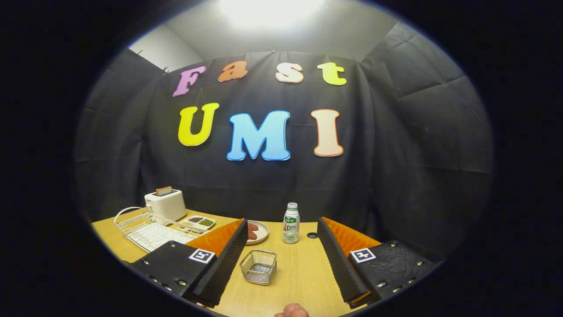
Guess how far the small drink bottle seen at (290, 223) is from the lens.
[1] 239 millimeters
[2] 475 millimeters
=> [2]
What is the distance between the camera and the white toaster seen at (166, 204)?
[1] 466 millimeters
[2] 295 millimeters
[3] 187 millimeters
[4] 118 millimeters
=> [1]
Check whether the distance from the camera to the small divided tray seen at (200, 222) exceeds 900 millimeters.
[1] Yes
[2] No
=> [2]
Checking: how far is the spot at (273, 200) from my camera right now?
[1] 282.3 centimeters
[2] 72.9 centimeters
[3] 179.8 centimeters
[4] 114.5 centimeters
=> [2]
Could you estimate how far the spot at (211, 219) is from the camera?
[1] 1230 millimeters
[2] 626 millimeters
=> [2]
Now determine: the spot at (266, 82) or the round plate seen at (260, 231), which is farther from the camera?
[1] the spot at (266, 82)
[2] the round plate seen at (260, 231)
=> [1]
